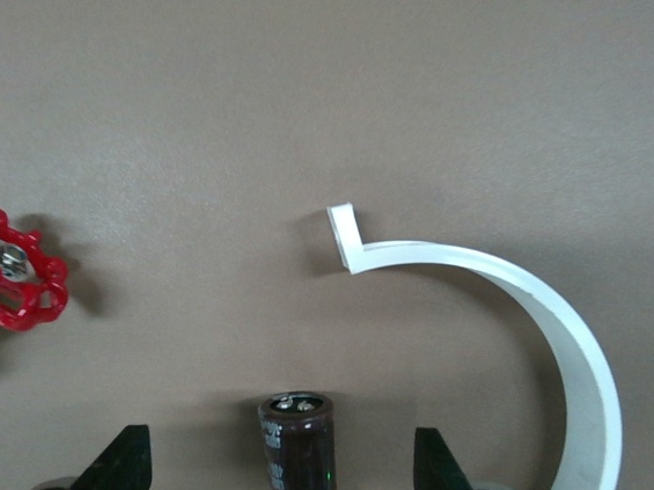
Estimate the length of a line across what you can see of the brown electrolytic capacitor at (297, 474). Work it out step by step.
Real size ≈ 2.6 cm
Edges: (269, 476), (335, 472)
Size in pixels = √((335 - 269)² + (476 - 472)²) = 66 px
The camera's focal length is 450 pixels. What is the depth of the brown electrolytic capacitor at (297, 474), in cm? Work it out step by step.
Distance = focal length · real size / size in pixels = 450 · 2.6 / 66 = 17.7 cm
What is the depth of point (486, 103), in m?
0.19
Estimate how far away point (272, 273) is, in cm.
19.0
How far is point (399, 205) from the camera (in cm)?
18.9
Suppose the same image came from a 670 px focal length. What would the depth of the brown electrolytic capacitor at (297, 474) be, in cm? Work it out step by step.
Distance = focal length · real size / size in pixels = 670 · 2.6 / 66 = 26.4 cm
